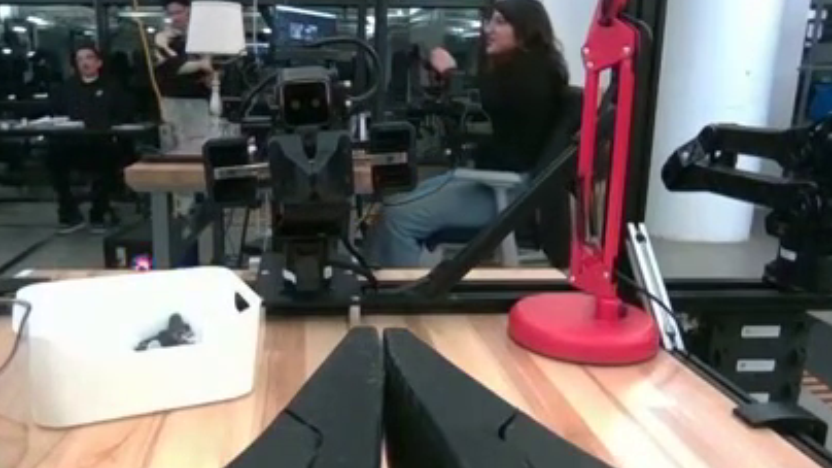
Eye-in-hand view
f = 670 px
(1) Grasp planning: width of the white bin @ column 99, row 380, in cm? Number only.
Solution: 17.7
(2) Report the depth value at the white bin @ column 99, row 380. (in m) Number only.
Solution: 0.513
